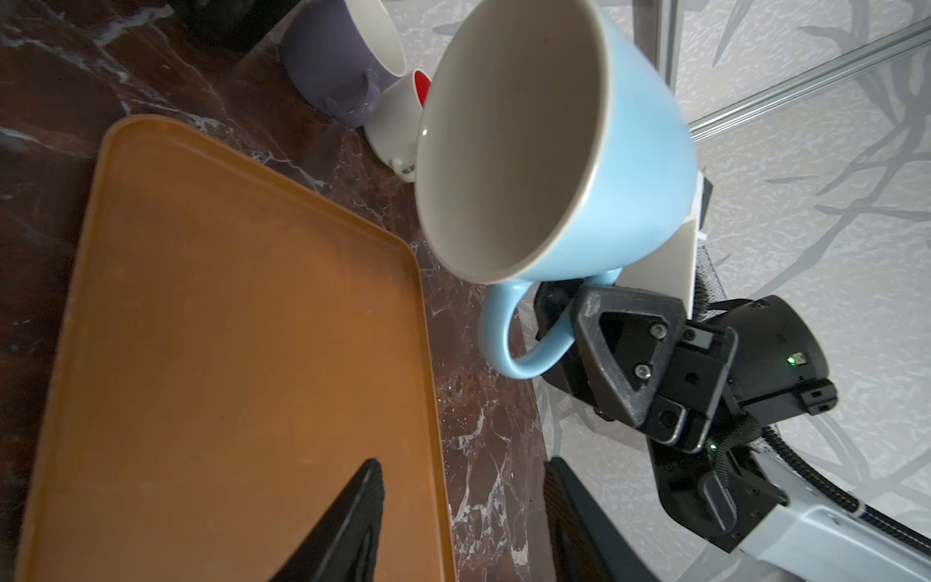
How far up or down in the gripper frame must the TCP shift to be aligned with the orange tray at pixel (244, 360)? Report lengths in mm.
40 mm down
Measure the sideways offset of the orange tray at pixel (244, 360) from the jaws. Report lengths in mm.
134 mm left
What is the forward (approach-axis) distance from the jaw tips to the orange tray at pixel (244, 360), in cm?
10.3 cm
